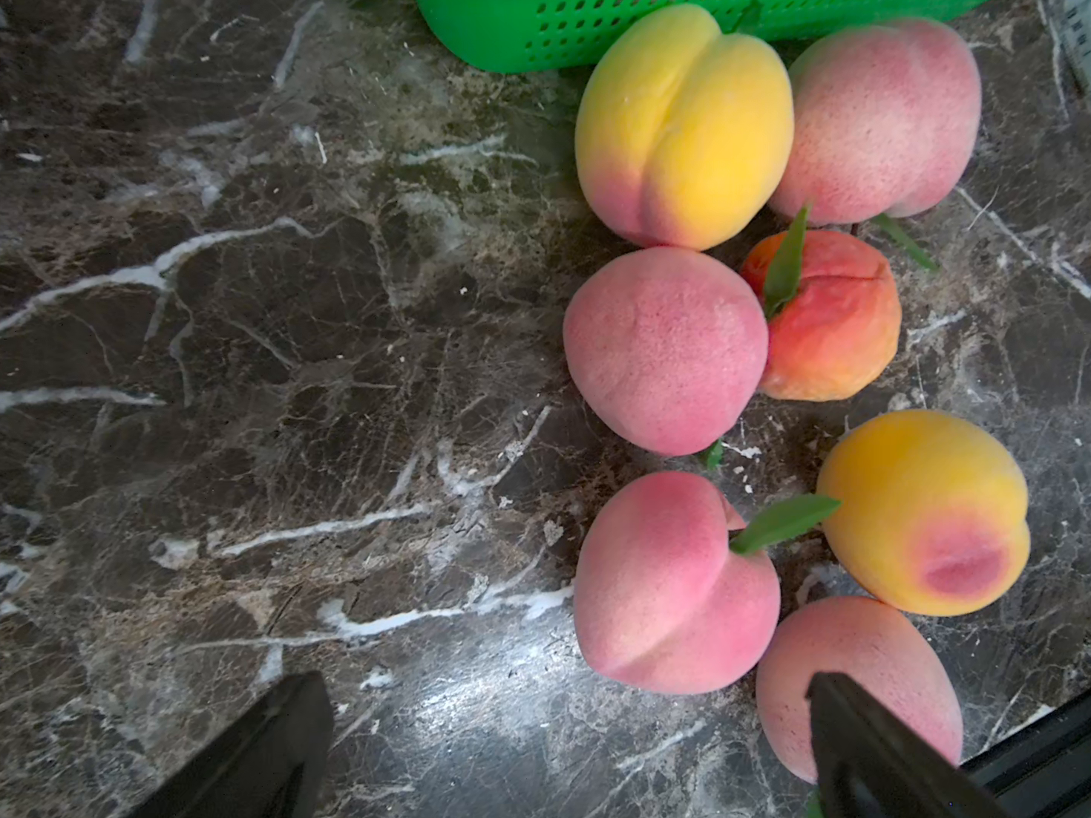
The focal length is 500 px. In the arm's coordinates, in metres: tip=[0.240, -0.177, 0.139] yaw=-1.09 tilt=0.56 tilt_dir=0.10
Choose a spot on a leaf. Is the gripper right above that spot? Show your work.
Leaf: at (795, 515)
Where the gripper would land: (499, 548)
Error right in the image ≈ 0.097 m
Error up in the image ≈ 0.019 m
Image right, in the arm's axes = (cos(yaw), sin(yaw)) = (cos(-1.09), sin(-1.09)) = (0.462, -0.887)
Image up, in the arm's axes = (-sin(yaw), cos(yaw)) = (0.887, 0.462)
Move = error right × image right + error up × image up = 0.097 × (0.462, -0.887) + 0.019 × (0.887, 0.462) = (0.062, -0.077) m
Target = tip + move = (0.240, -0.177) + (0.062, -0.077) = (0.302, -0.254) m
Distance to move = √(0.062² + (-0.077)²) = 0.099 m
Lined up (within 0.02 m)? 0.099 ≥ 0.02, so no
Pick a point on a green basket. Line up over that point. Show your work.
Green basket: at (519, 20)
Where the gripper would land: (499, 548)
Error right in the image ≈ 0.001 m
Error up in the image ≈ 0.186 m
Image right, in the arm's axes = (cos(yaw), sin(yaw)) = (cos(-1.09), sin(-1.09)) = (0.462, -0.887)
Image up, in the arm's axes = (-sin(yaw), cos(yaw)) = (0.887, 0.462)
Move = error right × image right + error up × image up = 0.001 × (0.462, -0.887) + 0.186 × (0.887, 0.462) = (0.165, 0.085) m
Target = tip + move = (0.240, -0.177) + (0.165, 0.085) = (0.405, -0.092) m
Distance to move = √(0.165² + 0.085²) = 0.186 m
Lined up before moving (within 0.02 m)? 0.186 ≥ 0.02, so no
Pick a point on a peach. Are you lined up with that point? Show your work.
Peach: at (929, 537)
Where the gripper would land: (499, 548)
Error right in the image ≈ 0.157 m
Error up in the image ≈ 0.009 m
Image right, in the arm's axes = (cos(yaw), sin(yaw)) = (cos(-1.09), sin(-1.09)) = (0.462, -0.887)
Image up, in the arm's axes = (-sin(yaw), cos(yaw)) = (0.887, 0.462)
Move = error right × image right + error up × image up = 0.157 × (0.462, -0.887) + 0.009 × (0.887, 0.462) = (0.081, -0.135) m
Target = tip + move = (0.240, -0.177) + (0.081, -0.135) = (0.321, -0.312) m
Distance to move = √(0.081² + (-0.135)²) = 0.157 m
Lined up (within 0.02 m)? 0.157 ≥ 0.02, so no
